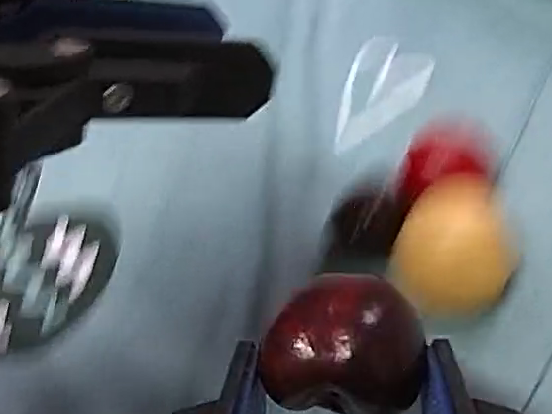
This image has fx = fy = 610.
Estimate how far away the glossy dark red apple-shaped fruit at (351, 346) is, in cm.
11.4
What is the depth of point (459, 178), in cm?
20.3
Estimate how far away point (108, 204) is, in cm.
28.5
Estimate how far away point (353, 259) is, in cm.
21.1
